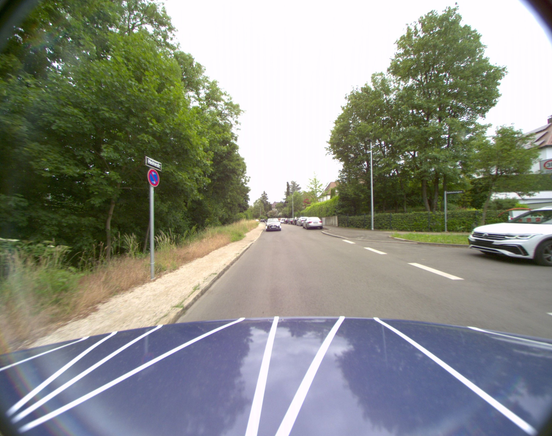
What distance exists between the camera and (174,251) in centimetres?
734

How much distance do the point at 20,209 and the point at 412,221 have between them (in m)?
20.1

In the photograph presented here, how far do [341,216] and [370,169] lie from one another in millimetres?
5968

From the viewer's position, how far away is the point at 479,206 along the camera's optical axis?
66.5 feet

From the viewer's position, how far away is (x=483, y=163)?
30.3ft

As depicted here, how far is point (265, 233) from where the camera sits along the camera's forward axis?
2019cm

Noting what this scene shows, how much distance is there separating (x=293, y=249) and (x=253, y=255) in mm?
2356

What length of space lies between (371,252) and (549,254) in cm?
461

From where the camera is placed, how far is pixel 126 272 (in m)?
4.56

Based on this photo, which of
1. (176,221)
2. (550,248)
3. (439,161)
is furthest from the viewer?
(439,161)

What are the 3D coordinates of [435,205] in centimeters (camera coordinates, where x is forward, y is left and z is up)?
(1858, -1534, 121)

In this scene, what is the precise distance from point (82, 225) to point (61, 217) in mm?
555

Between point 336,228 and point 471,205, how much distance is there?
1484 cm

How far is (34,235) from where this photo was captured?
248 inches

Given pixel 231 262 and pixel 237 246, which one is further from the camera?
pixel 237 246

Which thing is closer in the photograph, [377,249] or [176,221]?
[377,249]

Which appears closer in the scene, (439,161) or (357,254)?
(357,254)

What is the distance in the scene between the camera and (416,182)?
20277 mm

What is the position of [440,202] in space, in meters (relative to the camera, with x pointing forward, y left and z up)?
(22.24, -18.98, 1.83)

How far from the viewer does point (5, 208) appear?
4964mm

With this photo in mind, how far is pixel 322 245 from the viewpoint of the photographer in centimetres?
1071

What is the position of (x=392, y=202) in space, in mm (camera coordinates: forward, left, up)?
(19819, -11987, 1604)

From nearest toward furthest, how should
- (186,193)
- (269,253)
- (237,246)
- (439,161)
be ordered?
(269,253), (186,193), (237,246), (439,161)
